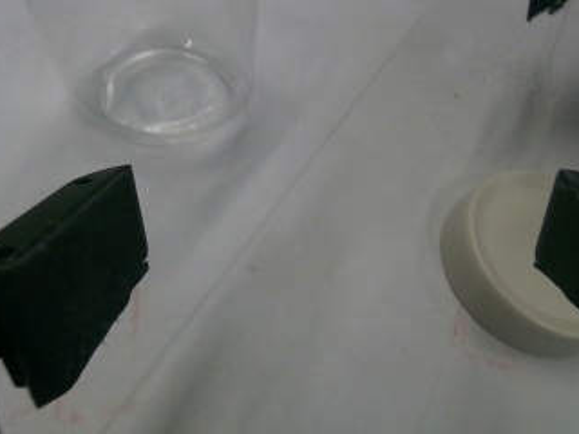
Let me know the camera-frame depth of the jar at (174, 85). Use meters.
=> 0.204
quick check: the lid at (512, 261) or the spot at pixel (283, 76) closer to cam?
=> lid at (512, 261)
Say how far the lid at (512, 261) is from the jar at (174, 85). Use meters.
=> 0.179
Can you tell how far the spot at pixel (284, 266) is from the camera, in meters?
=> 0.163
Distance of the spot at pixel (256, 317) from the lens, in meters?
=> 0.151
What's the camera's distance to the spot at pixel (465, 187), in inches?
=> 7.7
